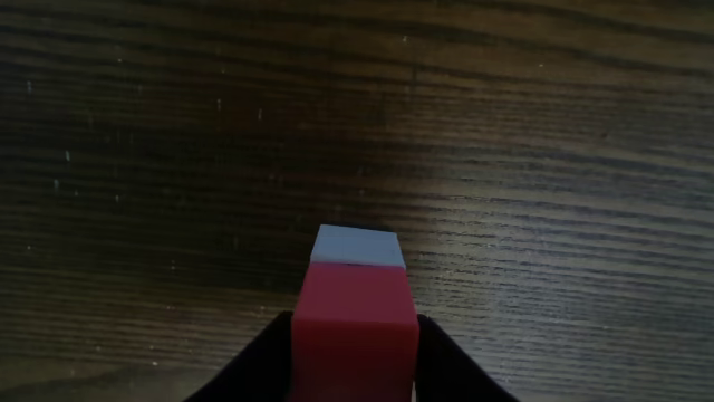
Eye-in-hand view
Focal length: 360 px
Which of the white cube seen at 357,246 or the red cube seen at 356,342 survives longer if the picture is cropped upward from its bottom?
the white cube
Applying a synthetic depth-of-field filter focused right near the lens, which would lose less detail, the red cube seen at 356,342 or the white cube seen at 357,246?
the red cube
